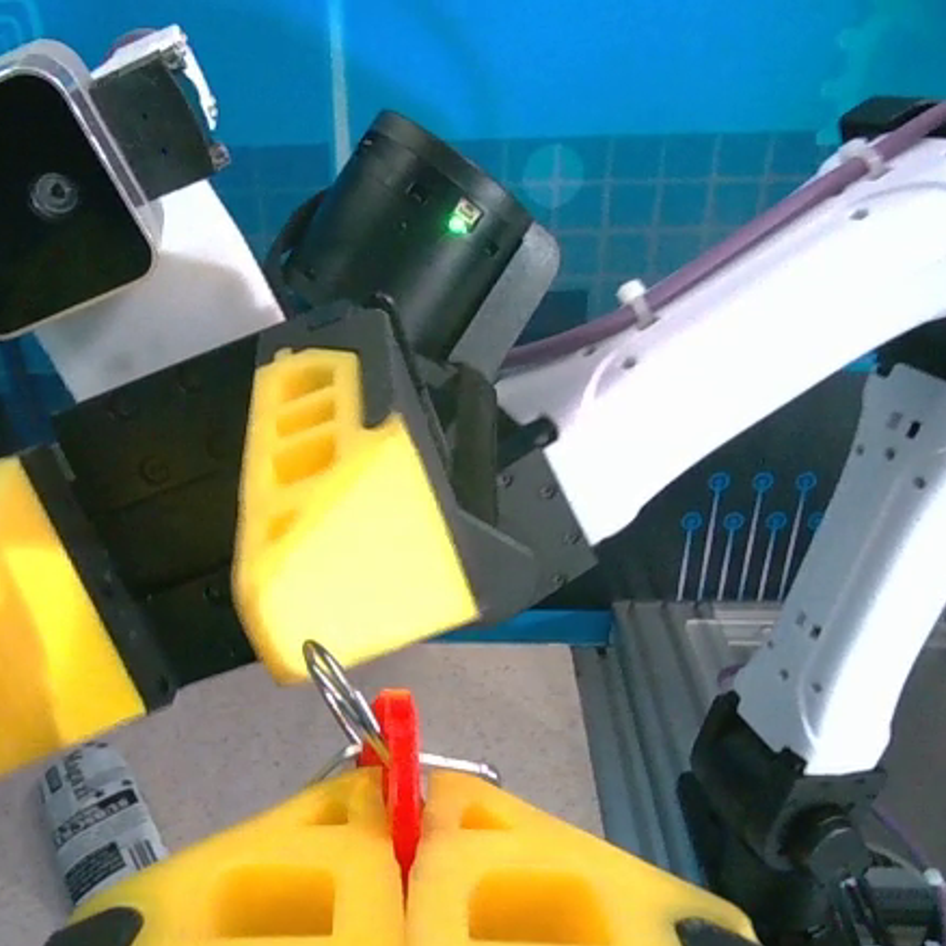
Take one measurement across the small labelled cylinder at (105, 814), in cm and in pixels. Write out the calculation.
Actual size ~ 6.1 cm
Opposite edges: (53, 838), (143, 797)
Size in pixels = sqrt((143 - 53)**2 + (838 - 797)**2) = 99 px
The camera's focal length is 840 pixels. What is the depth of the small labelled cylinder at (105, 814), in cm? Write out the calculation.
Depth = focal length * actual size / size in pixels = 840 * 6.1 / 99 = 51.8 cm
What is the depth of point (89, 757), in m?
0.588
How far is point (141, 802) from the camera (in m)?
0.552
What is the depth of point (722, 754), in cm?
45.5
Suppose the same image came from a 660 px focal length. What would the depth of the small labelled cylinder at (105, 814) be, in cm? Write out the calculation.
Depth = focal length * actual size / size in pixels = 660 * 6.1 / 99 = 40.7 cm
